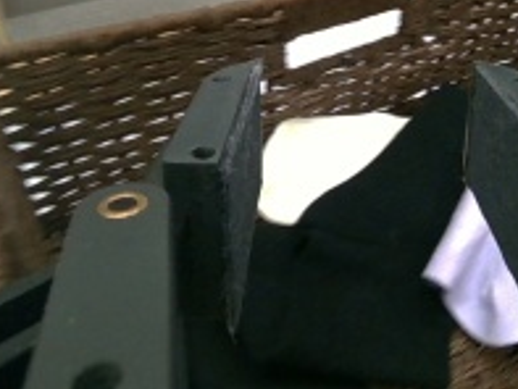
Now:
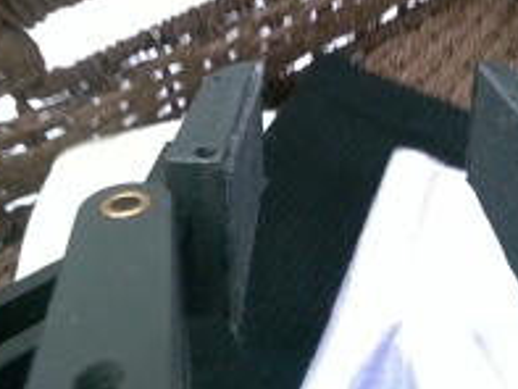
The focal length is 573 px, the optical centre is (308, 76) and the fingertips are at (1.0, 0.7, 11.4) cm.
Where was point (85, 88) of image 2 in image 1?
[301, 84]
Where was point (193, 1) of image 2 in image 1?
[368, 40]
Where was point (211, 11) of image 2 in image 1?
[378, 48]
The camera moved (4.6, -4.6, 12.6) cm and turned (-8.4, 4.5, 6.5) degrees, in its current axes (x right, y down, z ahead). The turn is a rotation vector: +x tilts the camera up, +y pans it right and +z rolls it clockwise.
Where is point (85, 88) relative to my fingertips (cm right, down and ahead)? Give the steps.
In image 1: (301, 84)
Lens distortion: small
With the camera's turn undone = (301, 84) rotated by (8.4, -4.5, -6.5) degrees = (252, 3)
Shift in x = 252 − 85 = 167 px
Pixels from centre = 252 − 308 = -56 px
Depth = (focal length × move right − pixels from centre × move ahead) ÷ shift = (573 × 4.6 − (-56) × 12.6) ÷ 167 = (2635.8 − (-705.6)) ÷ 167 = 3341.4 ÷ 167 = 20.0 cm
Right of the camera = (x − centre x) × depth ÷ focal length = (85 − 308) × 20.0 ÷ 573 = -7.8 cm
Down from the camera = (y − centre y) × depth ÷ focal length = (88 − 76) × 20.0 ÷ 573 = 0.4 cm
Offset = (right, down, depth) − fingertips = (-7.8, 0.4, 20.0) − (1.0, 0.7, 11.4) = (-8.8, -0.3, 8.6) cm
Is that point where the fingertips would close? no
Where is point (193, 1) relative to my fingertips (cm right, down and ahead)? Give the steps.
In image 1: (368, 40)
Lens distortion: small
With the camera's turn undone = (368, 40) rotated by (8.4, -4.5, -6.5) degrees = (314, -49)
Shift in x = 314 − 193 = 121 px
Pixels from centre = 314 − 308 = 6 px
Depth = (focal length × move right − pixels from centre × move ahead) ÷ shift = (573 × 4.6 − 6 × 12.6) ÷ 121 = (2635.8 − 75.6) ÷ 121 = 2560.2 ÷ 121 = 21.2 cm
Right of the camera = (x − centre x) × depth ÷ focal length = (193 − 308) × 21.2 ÷ 573 = -4.3 cm
Down from the camera = (y − centre y) × depth ÷ focal length = (1 − 76) × 21.2 ÷ 573 = -2.8 cm
Offset = (right, down, depth) − fingertips = (-4.3, -2.8, 21.2) − (1.0, 0.7, 11.4) = (-5.3, -3.5, 9.8) cm
Is that point where the fingertips would close? no
